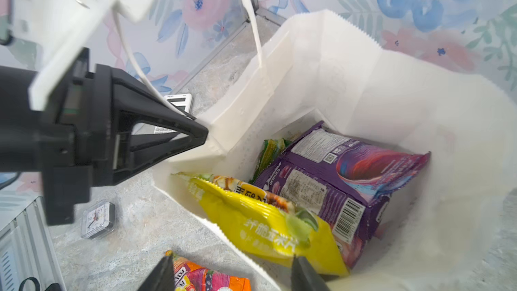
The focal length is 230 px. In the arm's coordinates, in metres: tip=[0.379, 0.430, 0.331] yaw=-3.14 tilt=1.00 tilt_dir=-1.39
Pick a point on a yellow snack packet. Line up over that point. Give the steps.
Yellow snack packet: at (272, 234)
Where the gripper would land: (256, 271)
Gap right in the picture ≈ 0.012 m
Gap up in the picture ≈ 0.020 m
Picture right, in the arm's axes = (cos(yaw), sin(yaw)) = (cos(-3.14), sin(-3.14)) = (-1.000, -0.002)
Picture up, in the arm's axes = (-sin(yaw), cos(yaw)) = (0.002, -1.000)
Move = gap right * picture right + gap up * picture up = 0.012 * (-1.000, -0.002) + 0.020 * (0.002, -1.000) = (-0.012, -0.020) m
Target = tip + move = (0.379, 0.430) + (-0.012, -0.020) = (0.367, 0.410) m
Length of the move = sqrt((-0.012)^2 + (-0.020)^2) = 0.023 m
Lined up before the move (within 0.02 m)? 0.023 >= 0.02, so no
